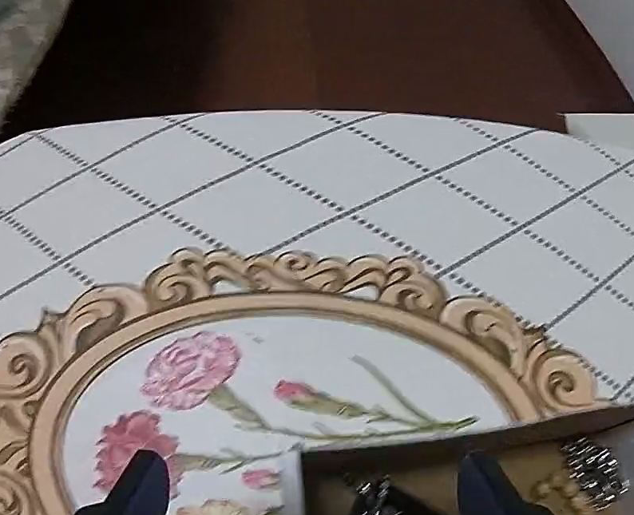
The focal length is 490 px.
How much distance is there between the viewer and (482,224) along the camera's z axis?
28.0 cm

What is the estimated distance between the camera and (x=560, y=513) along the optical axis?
196mm

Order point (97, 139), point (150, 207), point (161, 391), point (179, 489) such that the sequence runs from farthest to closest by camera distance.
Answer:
point (97, 139) > point (150, 207) > point (161, 391) > point (179, 489)

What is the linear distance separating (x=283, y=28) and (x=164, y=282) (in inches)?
39.60

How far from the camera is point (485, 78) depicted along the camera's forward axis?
1049 millimetres

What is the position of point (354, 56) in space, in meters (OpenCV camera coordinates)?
(0.083, -0.457, 1.042)

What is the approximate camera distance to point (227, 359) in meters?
0.230

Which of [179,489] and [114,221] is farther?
[114,221]

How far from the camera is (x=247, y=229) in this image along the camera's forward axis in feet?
0.874

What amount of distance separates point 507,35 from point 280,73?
0.640m

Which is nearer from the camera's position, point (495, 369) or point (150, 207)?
point (495, 369)

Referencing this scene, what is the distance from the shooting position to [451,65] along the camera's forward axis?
1.060m

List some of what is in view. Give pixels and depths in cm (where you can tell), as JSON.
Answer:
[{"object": "beaded cream necklace", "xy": [569, 498]}, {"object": "table", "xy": [306, 199], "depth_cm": 27.9}]

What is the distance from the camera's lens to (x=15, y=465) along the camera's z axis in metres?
0.194

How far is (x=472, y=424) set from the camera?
0.728 feet

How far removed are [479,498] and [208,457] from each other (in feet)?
0.485

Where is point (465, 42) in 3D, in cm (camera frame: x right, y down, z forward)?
(37.0, -55.0, 111.4)

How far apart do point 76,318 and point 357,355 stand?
148mm
